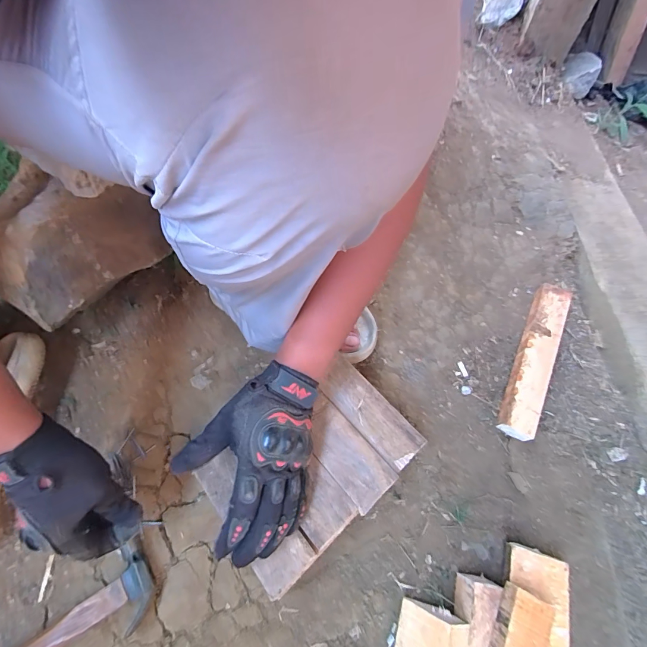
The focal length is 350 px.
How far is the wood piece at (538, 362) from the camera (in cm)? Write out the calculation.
Endpoints: (556, 285), (512, 438)
True size ≈ 25.6 cm
Apparent size = √((556 - 512)² + (438 - 285)²) = 159 px
Depth = focal length × true size / apparent size = 350 × 25.6 / 159 = 56.4 cm
